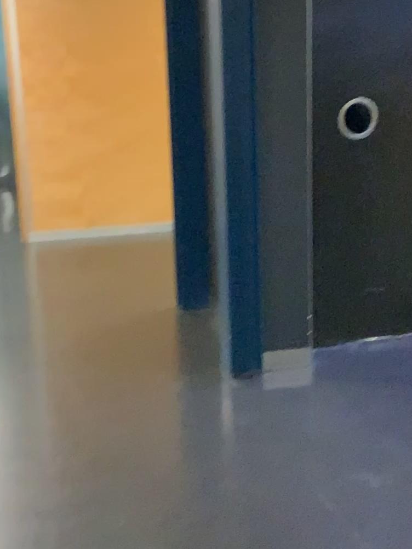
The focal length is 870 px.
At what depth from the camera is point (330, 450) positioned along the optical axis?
10.5 feet

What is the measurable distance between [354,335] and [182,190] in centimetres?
118

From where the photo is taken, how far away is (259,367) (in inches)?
155

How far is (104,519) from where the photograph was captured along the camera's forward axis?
2756mm

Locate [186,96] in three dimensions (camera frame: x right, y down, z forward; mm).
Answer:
(-85, -771, 3759)

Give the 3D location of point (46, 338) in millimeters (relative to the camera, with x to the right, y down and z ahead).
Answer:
(-837, 338, 4601)

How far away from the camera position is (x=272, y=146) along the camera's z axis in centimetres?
377

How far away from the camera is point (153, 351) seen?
443 centimetres

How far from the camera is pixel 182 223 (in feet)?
12.6

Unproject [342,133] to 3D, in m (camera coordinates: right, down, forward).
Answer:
(0.64, -0.66, 4.04)

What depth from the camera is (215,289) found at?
3827mm

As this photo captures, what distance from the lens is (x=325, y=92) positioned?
398 cm

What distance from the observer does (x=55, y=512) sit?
2.81 meters
